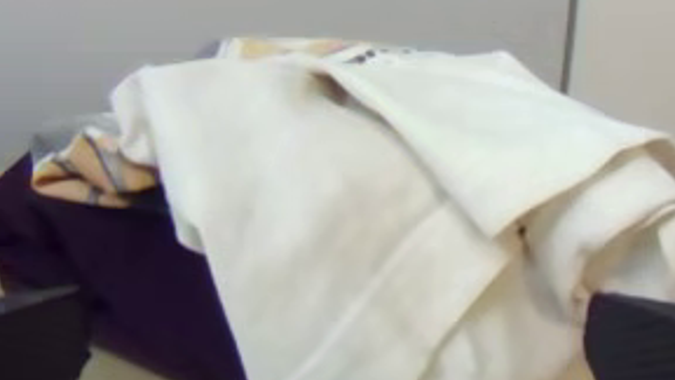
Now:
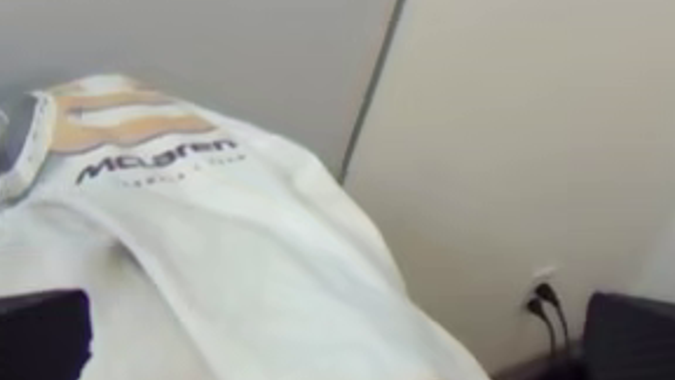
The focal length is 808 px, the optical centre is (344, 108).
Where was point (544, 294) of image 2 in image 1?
out of view
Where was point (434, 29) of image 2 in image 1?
[611, 57]
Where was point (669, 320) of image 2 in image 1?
on the gripper
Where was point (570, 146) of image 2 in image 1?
out of view
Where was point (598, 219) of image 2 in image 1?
out of view
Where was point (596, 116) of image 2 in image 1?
out of view
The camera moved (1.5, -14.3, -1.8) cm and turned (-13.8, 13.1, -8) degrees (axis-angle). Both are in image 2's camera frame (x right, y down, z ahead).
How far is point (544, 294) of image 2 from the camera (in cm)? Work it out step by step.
Same point in image 1: out of view, so can't triangulate
Estimated depth ≈ 140.4 cm
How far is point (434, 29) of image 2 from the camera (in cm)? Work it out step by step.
Same point in image 1: (611, 57)
Lens distortion: too large to triangulate
Estimated depth ≈ 84.2 cm
